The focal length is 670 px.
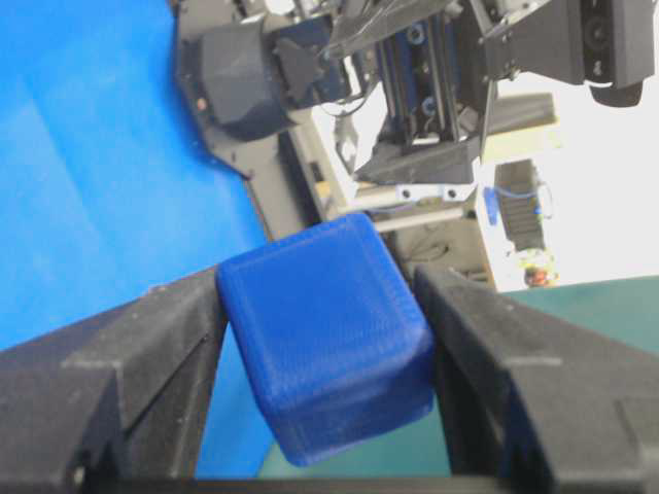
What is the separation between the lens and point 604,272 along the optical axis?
318.4cm

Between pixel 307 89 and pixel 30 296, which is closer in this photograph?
pixel 30 296

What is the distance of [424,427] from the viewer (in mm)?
739

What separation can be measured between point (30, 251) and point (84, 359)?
437 mm

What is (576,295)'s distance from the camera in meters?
0.864

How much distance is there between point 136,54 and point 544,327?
23.64 inches

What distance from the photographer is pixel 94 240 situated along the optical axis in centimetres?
55.0

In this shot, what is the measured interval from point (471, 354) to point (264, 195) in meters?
0.728

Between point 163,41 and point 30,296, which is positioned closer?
point 30,296

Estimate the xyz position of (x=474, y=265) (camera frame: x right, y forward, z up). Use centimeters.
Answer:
(71.8, 323.8, -4.0)

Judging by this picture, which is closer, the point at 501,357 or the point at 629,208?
the point at 501,357

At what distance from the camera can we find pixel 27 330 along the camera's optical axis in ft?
1.565

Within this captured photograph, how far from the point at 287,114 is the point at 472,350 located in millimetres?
631

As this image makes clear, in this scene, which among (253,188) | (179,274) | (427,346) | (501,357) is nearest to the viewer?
(501,357)

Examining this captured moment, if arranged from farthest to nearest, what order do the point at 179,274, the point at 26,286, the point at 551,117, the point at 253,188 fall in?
1. the point at 551,117
2. the point at 253,188
3. the point at 179,274
4. the point at 26,286

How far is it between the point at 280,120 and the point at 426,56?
1.097 ft

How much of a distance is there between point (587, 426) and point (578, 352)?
0.057 ft

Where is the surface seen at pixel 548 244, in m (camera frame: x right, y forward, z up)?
(0.943, 2.836, 0.052)

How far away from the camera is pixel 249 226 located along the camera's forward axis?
0.783 meters

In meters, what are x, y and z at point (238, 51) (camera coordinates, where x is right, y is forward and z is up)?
(-0.090, 0.691, 0.212)

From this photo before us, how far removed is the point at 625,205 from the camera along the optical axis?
302.7 centimetres

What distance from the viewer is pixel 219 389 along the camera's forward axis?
0.690 meters

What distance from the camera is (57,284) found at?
50.8cm
